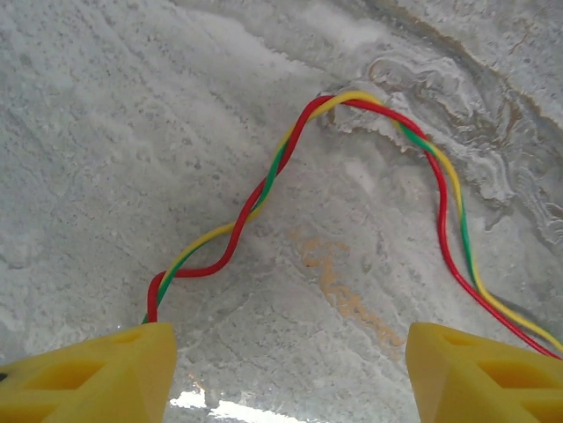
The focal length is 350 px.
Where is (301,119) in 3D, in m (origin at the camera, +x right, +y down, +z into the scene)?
(0.006, -0.034, 0.127)

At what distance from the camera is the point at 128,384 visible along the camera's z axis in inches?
2.71

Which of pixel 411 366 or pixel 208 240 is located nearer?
pixel 411 366

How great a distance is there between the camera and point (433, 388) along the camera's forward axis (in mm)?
78

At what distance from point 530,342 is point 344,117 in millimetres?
137

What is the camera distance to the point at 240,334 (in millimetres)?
136

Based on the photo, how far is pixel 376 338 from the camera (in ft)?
0.484

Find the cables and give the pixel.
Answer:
(264, 189)

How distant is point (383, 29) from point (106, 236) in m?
0.144

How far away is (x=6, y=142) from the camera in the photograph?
121mm

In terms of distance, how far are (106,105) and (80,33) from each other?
0.091ft

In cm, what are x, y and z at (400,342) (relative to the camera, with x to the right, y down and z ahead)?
(5.0, 5.7, 15.0)

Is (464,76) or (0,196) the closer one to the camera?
(0,196)

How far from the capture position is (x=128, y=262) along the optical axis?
0.128 metres

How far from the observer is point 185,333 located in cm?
13.2

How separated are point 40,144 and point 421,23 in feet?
0.544

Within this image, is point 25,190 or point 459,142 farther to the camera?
point 459,142

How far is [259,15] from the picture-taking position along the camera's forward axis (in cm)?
14.1
